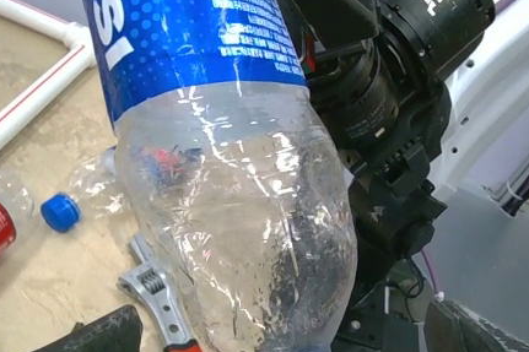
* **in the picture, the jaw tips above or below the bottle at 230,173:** below
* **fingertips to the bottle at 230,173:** 1.8 inches
